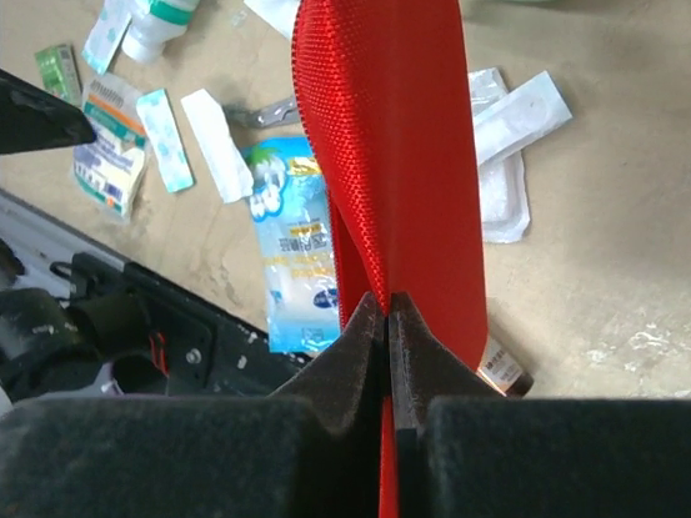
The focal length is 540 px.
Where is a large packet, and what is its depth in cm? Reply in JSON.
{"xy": [288, 200], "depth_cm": 41.2}
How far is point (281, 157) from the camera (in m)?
0.413
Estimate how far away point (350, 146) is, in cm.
10.9
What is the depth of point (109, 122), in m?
0.507
